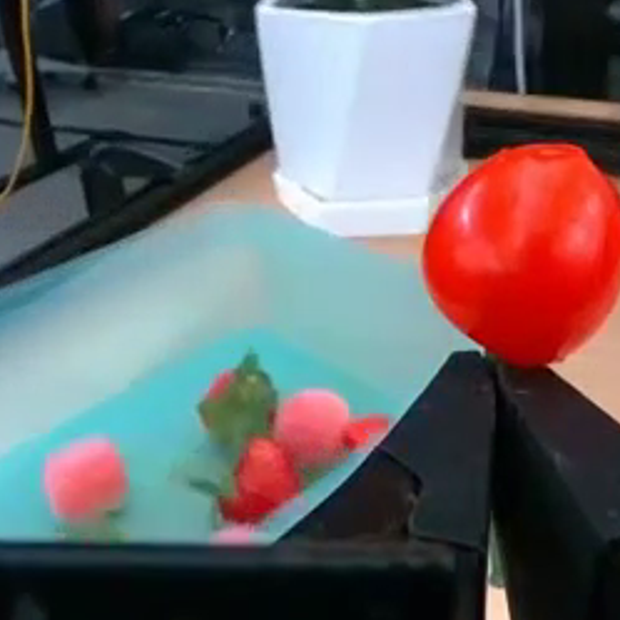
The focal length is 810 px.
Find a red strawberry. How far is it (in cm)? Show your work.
Location: (267, 481)
Endpoints: (224, 517), (285, 456)
Span in the image = sqrt((285 - 224)^2 + (517 - 456)^2) = 86 px
Real span ≈ 3.2 cm
Distance = focal length * real span / span in the image = 810 * 3.2 / 86 = 30.1 cm
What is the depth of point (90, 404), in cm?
37.4
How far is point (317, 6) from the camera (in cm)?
50.7
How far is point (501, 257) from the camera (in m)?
0.098
